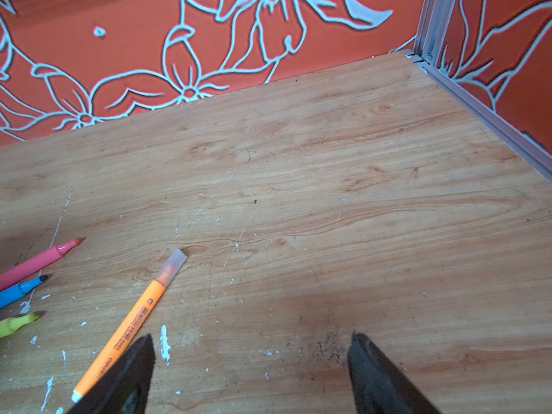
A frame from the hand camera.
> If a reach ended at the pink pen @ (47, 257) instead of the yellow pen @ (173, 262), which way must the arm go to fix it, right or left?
Right.
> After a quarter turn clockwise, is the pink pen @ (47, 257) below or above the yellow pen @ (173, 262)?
Above.
